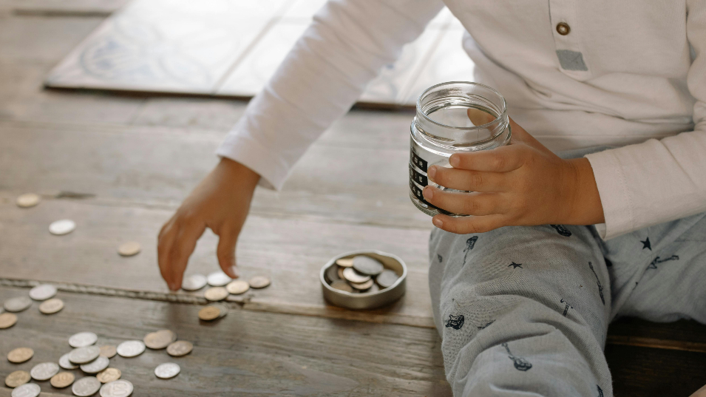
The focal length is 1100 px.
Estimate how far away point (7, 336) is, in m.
0.890
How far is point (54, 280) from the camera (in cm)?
95.9
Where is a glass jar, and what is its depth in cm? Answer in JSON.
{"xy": [453, 131], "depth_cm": 72.4}
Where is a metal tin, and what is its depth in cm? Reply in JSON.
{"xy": [373, 296], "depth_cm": 89.4}
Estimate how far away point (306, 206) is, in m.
1.050
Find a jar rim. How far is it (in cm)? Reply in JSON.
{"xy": [462, 127], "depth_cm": 73.3}
